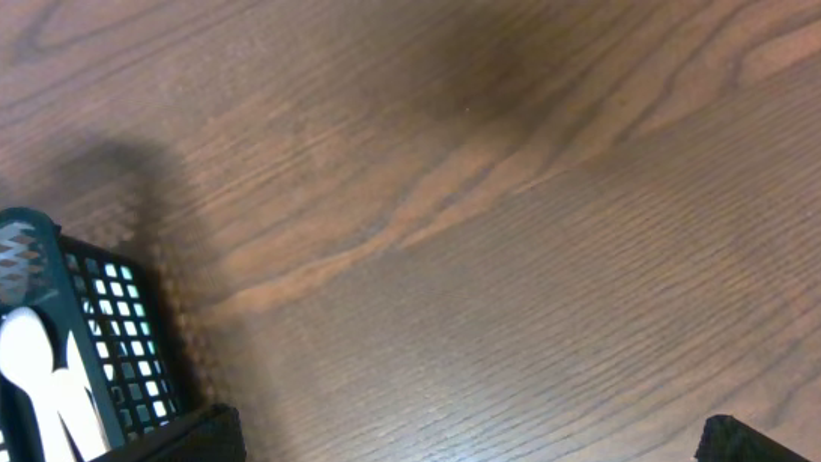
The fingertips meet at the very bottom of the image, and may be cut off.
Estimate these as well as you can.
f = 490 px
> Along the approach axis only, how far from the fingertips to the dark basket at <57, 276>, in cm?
Roughly 13.8 centimetres ahead of the tips.
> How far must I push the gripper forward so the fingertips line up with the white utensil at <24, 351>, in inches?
7.1 inches along the approach axis.
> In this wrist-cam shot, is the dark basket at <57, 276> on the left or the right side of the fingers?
left
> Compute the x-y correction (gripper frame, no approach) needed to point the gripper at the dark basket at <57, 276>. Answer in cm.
Aligning the claw with the dark basket at <57, 276> in the gripper's frame takes 19.9 centimetres to the left and 2.9 centimetres down.
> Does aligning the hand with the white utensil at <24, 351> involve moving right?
No.
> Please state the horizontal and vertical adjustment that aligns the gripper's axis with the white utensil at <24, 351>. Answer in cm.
Go 28.0 centimetres to the left and 10.3 centimetres down.
